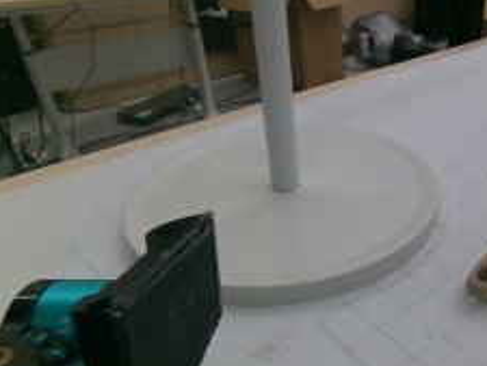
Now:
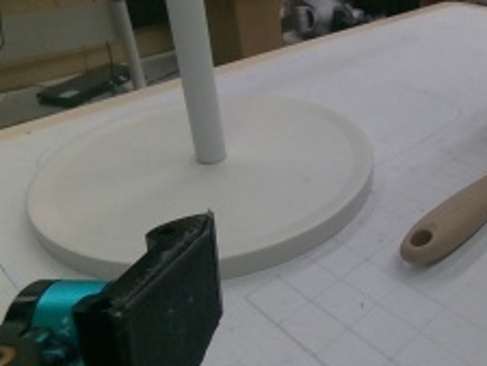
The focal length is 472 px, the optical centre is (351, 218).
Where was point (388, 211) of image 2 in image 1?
[454, 244]
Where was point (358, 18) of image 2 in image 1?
[418, 44]
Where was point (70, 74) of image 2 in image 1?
[146, 95]
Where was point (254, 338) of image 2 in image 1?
[325, 362]
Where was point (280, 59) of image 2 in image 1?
[348, 90]
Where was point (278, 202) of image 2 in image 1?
[348, 231]
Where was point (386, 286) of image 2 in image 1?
[452, 319]
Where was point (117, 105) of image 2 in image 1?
[199, 131]
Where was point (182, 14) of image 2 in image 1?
[270, 56]
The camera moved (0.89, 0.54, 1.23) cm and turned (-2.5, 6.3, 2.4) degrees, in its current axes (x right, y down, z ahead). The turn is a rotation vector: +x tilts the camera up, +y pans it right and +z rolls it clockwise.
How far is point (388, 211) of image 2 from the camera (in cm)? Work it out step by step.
In image 1: (454, 244)
Lens distortion: small
Without the rotation = (454, 244) rotated by (2.5, -6.3, -2.4) degrees = (401, 220)
Parallax in x = 401 − 388 = 13 px
Pixels from centre = 401 − 351 = 50 px
Depth = (focal length × move right − pixels from centre × move ahead) ÷ parallax = (472 × 0.89 − 50 × 1.23) ÷ 13 = (420.08 − 61.5) ÷ 13 = 358.58 ÷ 13 = 27.6 cm
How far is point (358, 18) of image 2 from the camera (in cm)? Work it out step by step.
In image 1: (418, 44)
Lens distortion: small
Without the rotation = (418, 44) rotated by (2.5, -6.3, -2.4) degrees = (359, 20)
Parallax in y = 20 − 18 = 2 px, too small to triangulate
Depth by eye ≈ 247.4 cm
